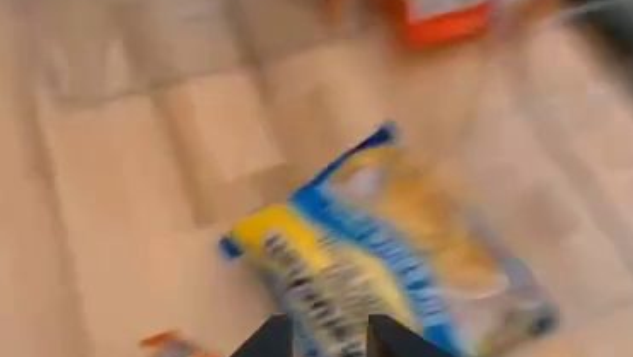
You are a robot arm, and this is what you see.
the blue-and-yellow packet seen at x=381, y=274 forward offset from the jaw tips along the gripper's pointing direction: 14.7 cm
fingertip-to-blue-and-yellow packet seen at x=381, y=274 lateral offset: right: 3.6 cm
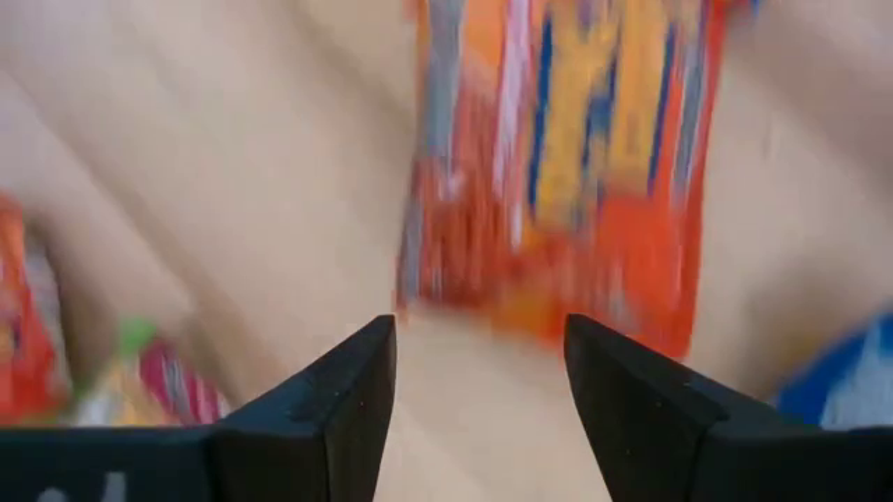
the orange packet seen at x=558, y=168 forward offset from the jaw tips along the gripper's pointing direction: 6.0 cm
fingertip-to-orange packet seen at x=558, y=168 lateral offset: right: 2.9 cm
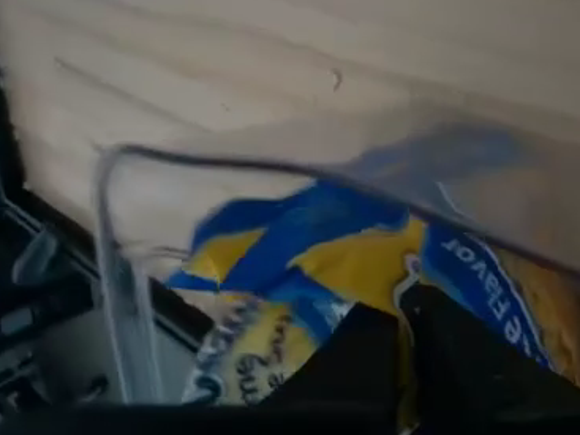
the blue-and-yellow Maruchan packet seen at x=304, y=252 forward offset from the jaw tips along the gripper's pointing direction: 0.7 cm
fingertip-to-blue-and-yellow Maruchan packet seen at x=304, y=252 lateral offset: left: 2.3 cm
